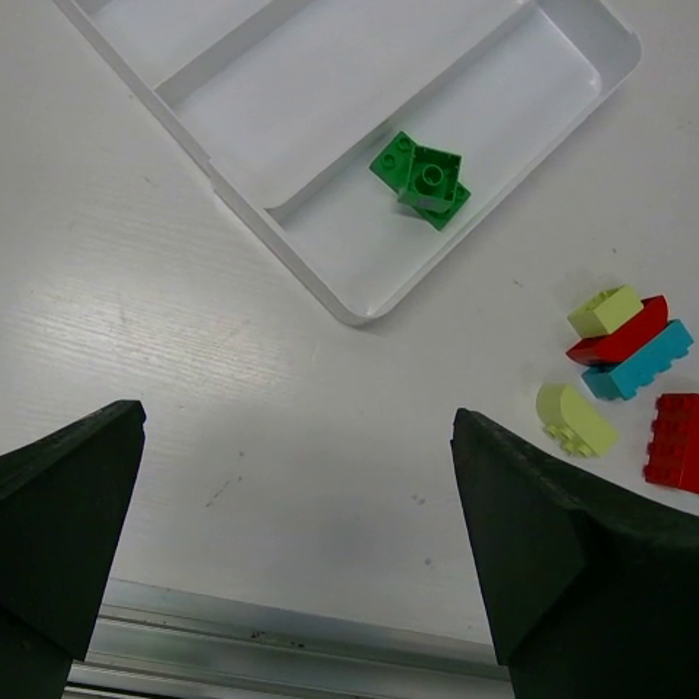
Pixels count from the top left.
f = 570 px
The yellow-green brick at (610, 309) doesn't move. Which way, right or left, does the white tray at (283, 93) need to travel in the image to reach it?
right

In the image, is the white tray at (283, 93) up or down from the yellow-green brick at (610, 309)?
up

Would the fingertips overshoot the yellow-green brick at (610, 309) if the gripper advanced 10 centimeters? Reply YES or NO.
NO

